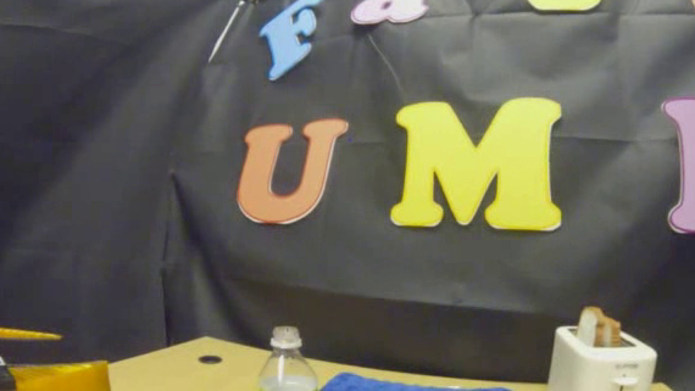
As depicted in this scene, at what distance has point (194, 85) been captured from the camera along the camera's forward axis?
4.132ft

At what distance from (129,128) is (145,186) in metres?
0.21

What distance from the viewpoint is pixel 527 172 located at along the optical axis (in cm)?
72.2

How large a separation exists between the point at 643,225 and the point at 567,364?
334mm

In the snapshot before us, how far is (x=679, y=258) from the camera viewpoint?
0.51 m

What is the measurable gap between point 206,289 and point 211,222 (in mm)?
223

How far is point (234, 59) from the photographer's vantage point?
129.7cm

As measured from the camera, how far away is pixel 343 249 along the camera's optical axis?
881 mm

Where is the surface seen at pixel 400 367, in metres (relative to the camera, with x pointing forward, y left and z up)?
(0.759, -0.102, -0.419)

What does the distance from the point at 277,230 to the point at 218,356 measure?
385 mm

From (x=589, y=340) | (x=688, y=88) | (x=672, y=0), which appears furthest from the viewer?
(x=672, y=0)

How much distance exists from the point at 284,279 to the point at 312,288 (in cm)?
8.8

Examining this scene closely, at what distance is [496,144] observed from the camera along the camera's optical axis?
2.531ft

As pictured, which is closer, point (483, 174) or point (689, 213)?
point (689, 213)

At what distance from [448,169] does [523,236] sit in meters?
0.23

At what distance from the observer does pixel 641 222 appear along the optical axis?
56.4cm

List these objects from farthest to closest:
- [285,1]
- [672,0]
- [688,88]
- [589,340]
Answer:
[285,1]
[672,0]
[688,88]
[589,340]

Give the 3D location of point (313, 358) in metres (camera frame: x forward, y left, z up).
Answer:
(0.865, 0.098, -0.437)

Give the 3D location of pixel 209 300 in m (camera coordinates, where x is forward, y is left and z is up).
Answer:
(1.078, 0.428, -0.328)

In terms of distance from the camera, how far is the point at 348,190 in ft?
3.01

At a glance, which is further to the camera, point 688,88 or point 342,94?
point 342,94

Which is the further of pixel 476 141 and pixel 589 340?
pixel 476 141

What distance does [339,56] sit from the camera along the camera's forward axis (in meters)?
1.08
